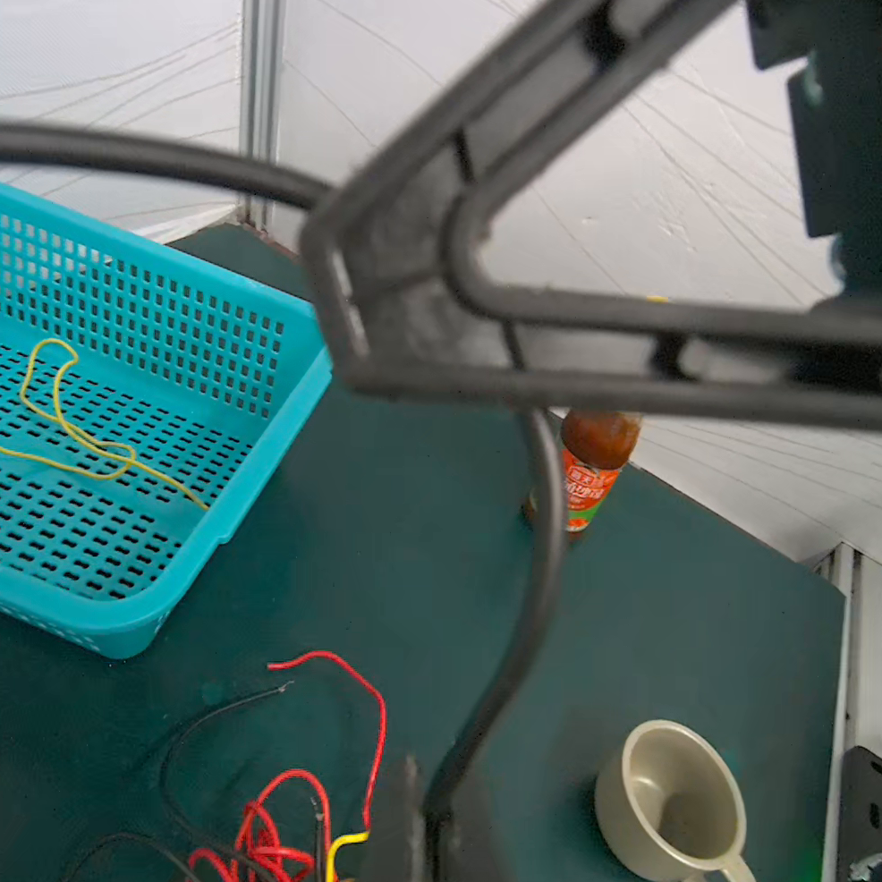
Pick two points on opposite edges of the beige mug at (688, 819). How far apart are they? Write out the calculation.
Physical size ~ 7.0 cm
Edge pixels: (641, 877), (729, 769)
Size in pixels = sqrt((729 - 641)**2 + (877 - 769)**2) = 139 px
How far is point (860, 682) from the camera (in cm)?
45.2
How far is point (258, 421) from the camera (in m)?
0.472
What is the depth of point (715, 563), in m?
0.499
